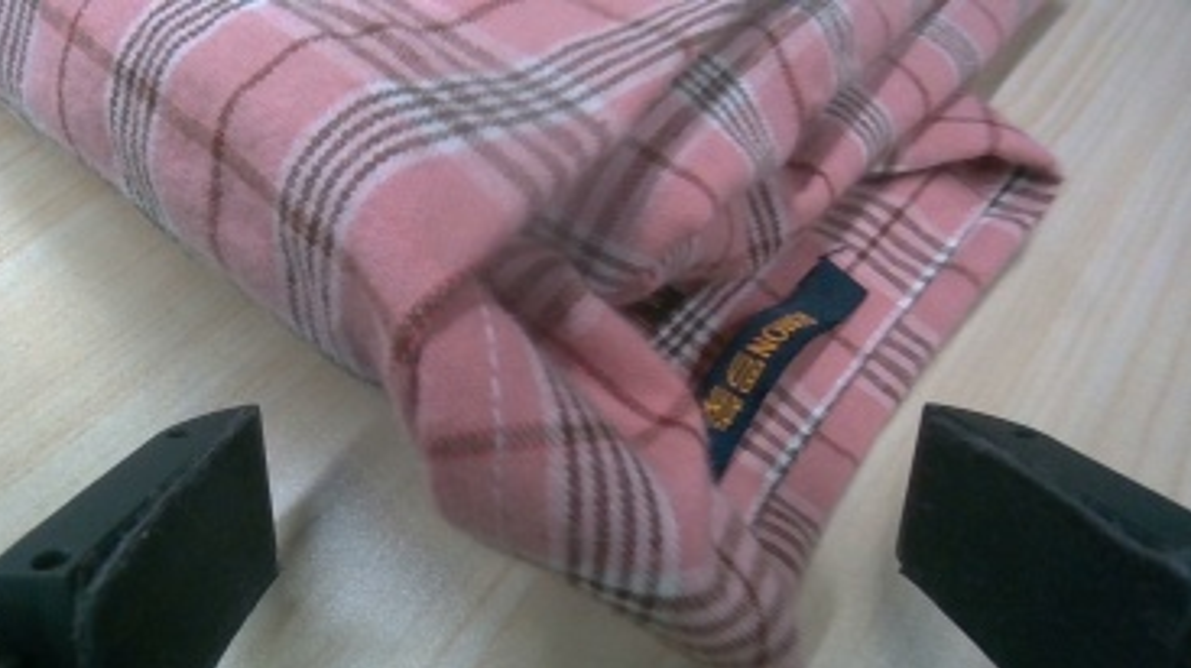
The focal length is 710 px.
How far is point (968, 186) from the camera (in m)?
0.144
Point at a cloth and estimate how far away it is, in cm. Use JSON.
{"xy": [514, 186], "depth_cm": 6.1}
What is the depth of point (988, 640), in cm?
7.8
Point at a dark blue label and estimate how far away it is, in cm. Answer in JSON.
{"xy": [793, 322], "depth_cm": 12.7}
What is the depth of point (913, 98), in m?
0.132
